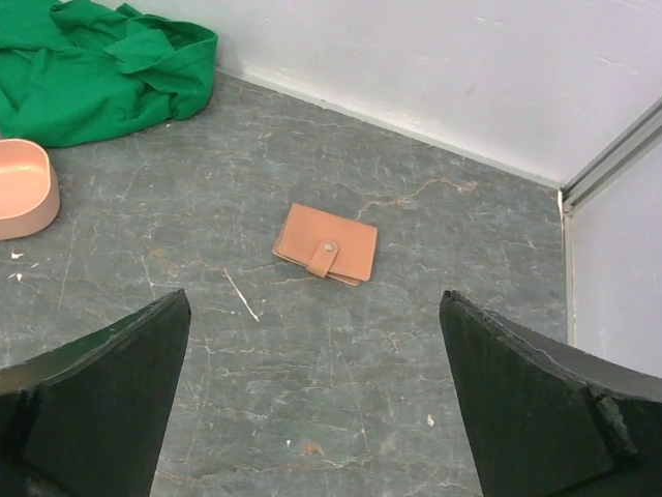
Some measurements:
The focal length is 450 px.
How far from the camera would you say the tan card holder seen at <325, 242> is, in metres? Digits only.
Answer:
0.499
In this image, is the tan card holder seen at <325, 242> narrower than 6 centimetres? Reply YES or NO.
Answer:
NO
